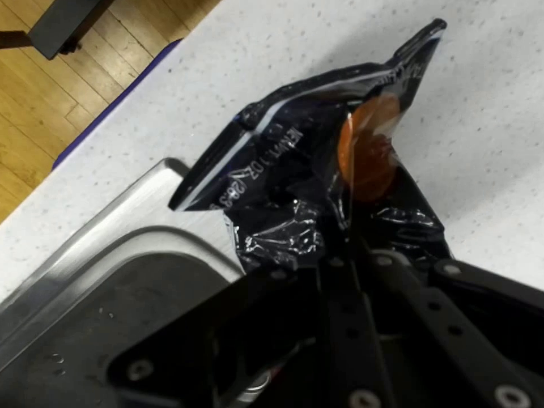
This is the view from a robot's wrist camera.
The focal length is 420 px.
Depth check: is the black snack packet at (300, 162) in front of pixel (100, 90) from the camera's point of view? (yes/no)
Yes
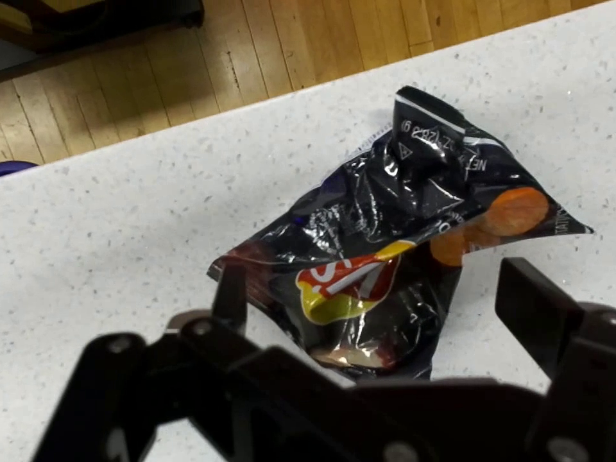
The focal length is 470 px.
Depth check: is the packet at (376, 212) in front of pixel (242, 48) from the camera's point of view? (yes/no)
Yes
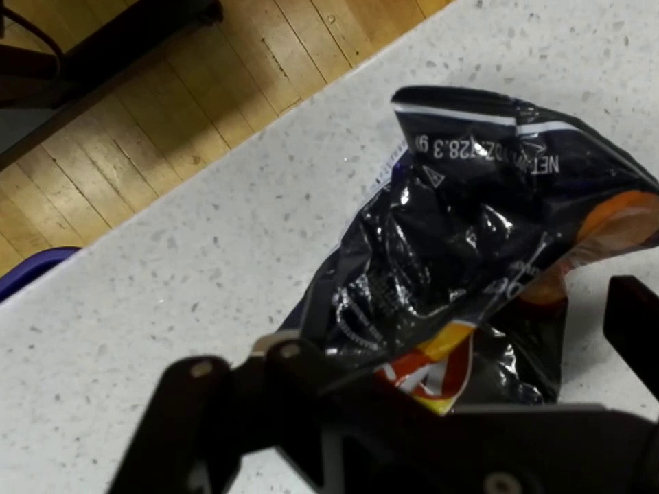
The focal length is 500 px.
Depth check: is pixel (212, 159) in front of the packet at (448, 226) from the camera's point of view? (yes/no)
No
